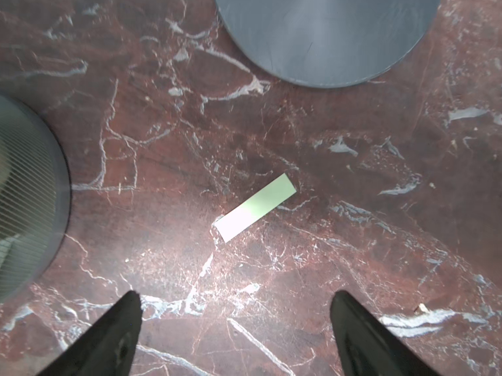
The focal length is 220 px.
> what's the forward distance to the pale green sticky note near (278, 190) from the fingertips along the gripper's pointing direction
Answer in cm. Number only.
10.9
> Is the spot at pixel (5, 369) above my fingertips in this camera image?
no
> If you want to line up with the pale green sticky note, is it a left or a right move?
right
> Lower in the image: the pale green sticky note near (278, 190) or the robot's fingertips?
the robot's fingertips
